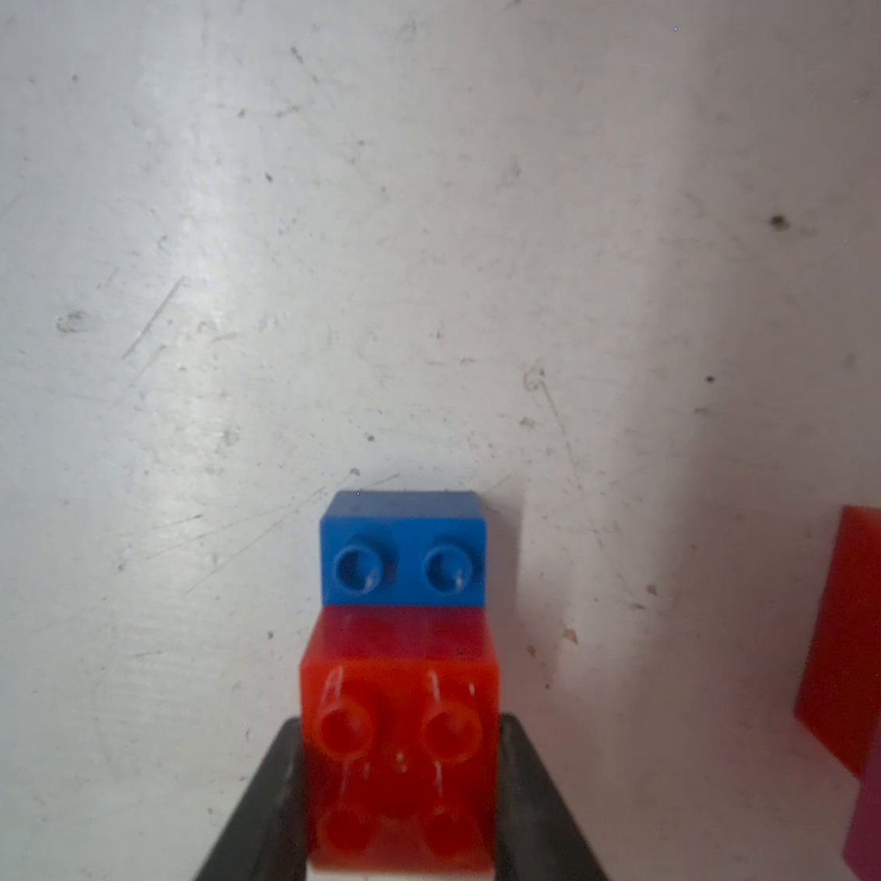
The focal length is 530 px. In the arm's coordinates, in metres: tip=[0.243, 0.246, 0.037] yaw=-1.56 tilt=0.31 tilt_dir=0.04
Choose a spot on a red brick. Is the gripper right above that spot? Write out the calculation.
Red brick: pixel (399, 759)
Where the gripper would land: (410, 746)
Error right in the image: about -0.002 m
Error up in the image: about 0.006 m (as if seen from straight overhead; perspective puts the point's pixel below the landing spot)
Image right, in the arm's axes = (cos(yaw), sin(yaw)) = (cos(-1.56), sin(-1.56)) = (0.011, -1.000)
Image up, in the arm's axes = (-sin(yaw), cos(yaw)) = (1.000, 0.011)
Move = error right * image right + error up * image up = -0.002 * (0.011, -1.000) + 0.006 * (1.000, 0.011) = (0.006, 0.002) m
New position = tip + move = (0.243, 0.246) + (0.006, 0.002) = (0.249, 0.248) m
Length of the move = sqrt(0.006^2 + 0.002^2) = 0.006 m
Lined up (within 0.02 m)? 0.006 < 0.02, so yes
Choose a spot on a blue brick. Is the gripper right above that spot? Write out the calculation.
Blue brick: pixel (404, 554)
Where the gripper would land: (410, 746)
Error right in the image: about -0.002 m
Error up in the image: about 0.031 m
Image right, in the arm's axes = (cos(yaw), sin(yaw)) = (cos(-1.56), sin(-1.56)) = (0.011, -1.000)
Image up, in the arm's axes = (-sin(yaw), cos(yaw)) = (1.000, 0.011)
Move = error right * image right + error up * image up = -0.002 * (0.011, -1.000) + 0.031 * (1.000, 0.011) = (0.031, 0.002) m
New position = tip + move = (0.243, 0.246) + (0.031, 0.002) = (0.274, 0.248) m
Length of the move = sqrt(0.031^2 + 0.002^2) = 0.031 m
Lined up (within 0.02 m)? 0.031 >= 0.02, so no
